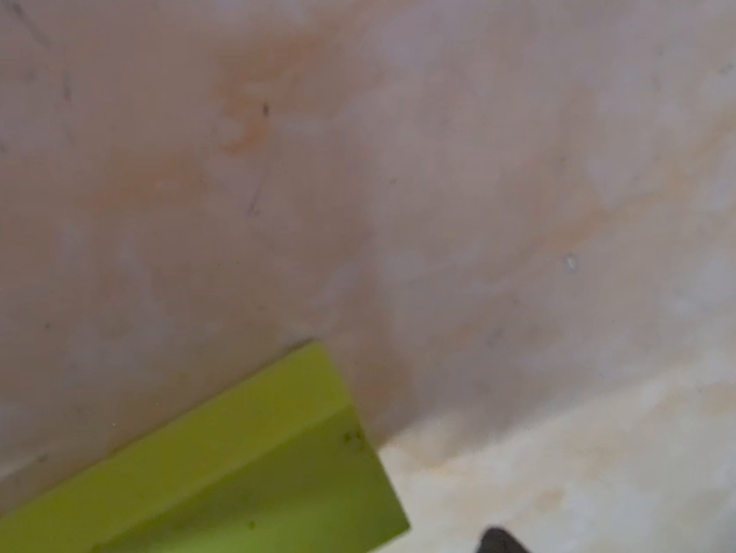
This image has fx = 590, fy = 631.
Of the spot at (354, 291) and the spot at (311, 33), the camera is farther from the spot at (354, 291).
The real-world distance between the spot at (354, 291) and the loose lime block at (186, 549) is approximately 0.044m.
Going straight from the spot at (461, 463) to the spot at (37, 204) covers 0.091m.
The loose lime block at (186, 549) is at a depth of 0.086m.
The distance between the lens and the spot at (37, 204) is 0.067m.
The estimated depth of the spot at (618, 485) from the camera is 0.149m.
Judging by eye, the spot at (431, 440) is 0.118m from the camera.
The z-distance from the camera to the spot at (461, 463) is 0.124m.
